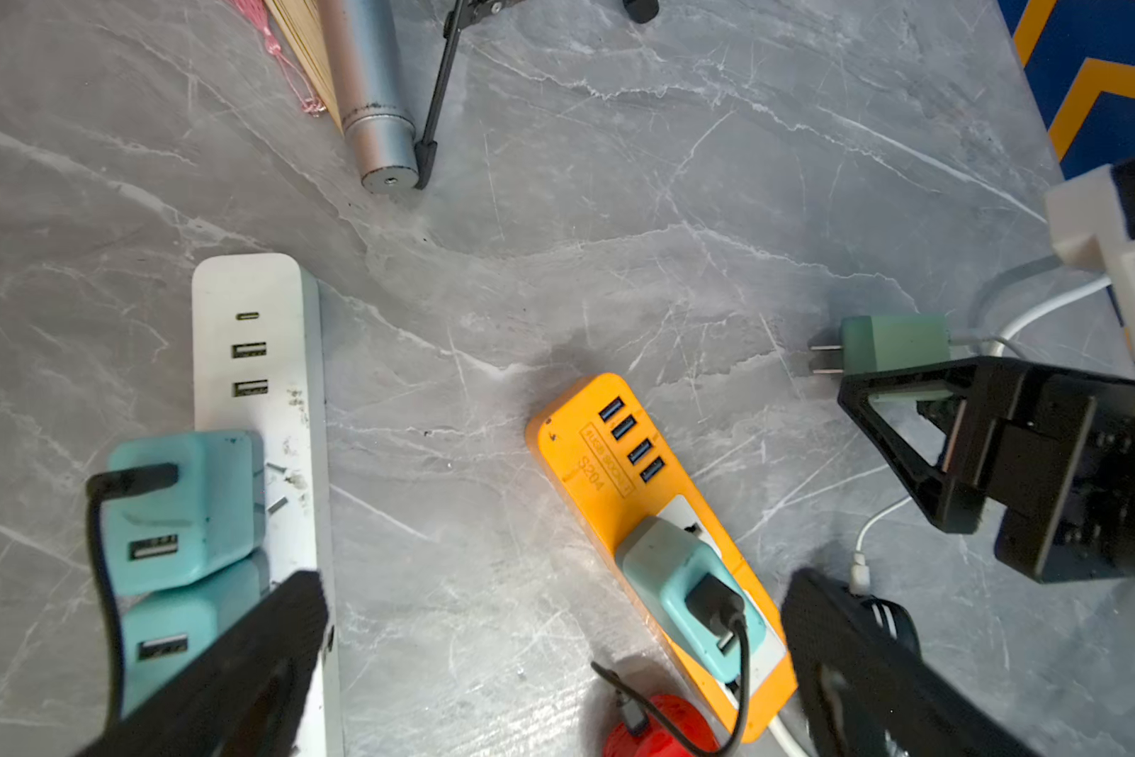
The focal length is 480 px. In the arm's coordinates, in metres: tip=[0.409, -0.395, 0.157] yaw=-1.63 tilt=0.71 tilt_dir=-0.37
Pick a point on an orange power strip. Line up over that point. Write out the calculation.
Orange power strip: pixel (623, 482)
Going straight down, the gripper lands at: (485, 499)
Gap right in the image ~ 0.057 m
Gap up in the image ~ 0.008 m
Image right, in the arm's axes = (cos(yaw), sin(yaw)) = (cos(-1.63), sin(-1.63)) = (-0.059, -0.998)
Image up, in the arm's axes = (-sin(yaw), cos(yaw)) = (0.998, -0.059)
Move = gap right * image right + gap up * image up = 0.057 * (-0.059, -0.998) + 0.008 * (0.998, -0.059) = (0.005, -0.057) m
New position = tip + move = (0.409, -0.395) + (0.005, -0.057) = (0.414, -0.452) m
Length of the move = sqrt(0.005**2 + (-0.057)**2) = 0.057 m
Lined up to begin with (within 0.02 m)? 0.057 >= 0.02, so no
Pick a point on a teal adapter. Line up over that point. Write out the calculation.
Teal adapter: pixel (173, 532)
Going straight down, the gripper lands at: (485, 499)
Gap right in the image ~ -0.095 m
Gap up in the image ~ 0.003 m
Image right, in the arm's axes = (cos(yaw), sin(yaw)) = (cos(-1.63), sin(-1.63)) = (-0.059, -0.998)
Image up, in the arm's axes = (-sin(yaw), cos(yaw)) = (0.998, -0.059)
Move = gap right * image right + gap up * image up = -0.095 * (-0.059, -0.998) + 0.003 * (0.998, -0.059) = (0.009, 0.095) m
New position = tip + move = (0.409, -0.395) + (0.009, 0.095) = (0.418, -0.300) m
Length of the move = sqrt(0.009**2 + 0.095**2) = 0.095 m
Lined up to begin with (within 0.02 m)? 0.095 >= 0.02, so no
